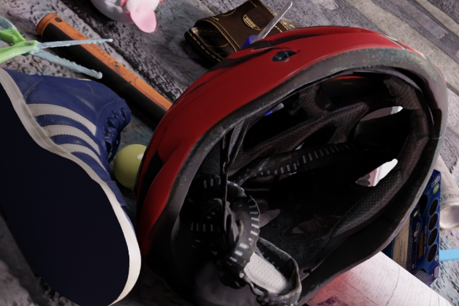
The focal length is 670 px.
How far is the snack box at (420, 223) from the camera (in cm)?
71.6
